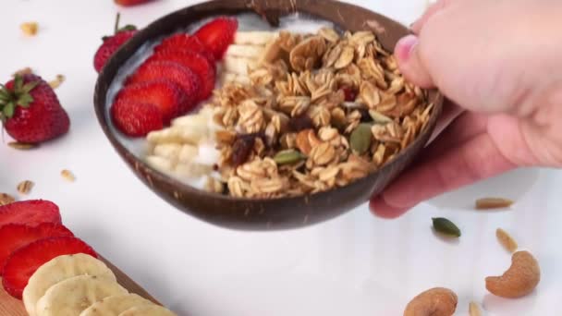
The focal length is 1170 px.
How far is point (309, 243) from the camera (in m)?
0.509
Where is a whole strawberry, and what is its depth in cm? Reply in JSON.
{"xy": [113, 43], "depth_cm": 58.1}
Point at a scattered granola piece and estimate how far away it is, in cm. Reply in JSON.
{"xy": [493, 203], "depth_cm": 51.6}
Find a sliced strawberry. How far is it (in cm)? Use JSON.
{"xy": [173, 76], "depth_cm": 47.4}
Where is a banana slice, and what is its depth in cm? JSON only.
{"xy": [253, 37], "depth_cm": 48.6}
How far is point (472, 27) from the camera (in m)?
0.430
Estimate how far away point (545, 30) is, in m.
0.418
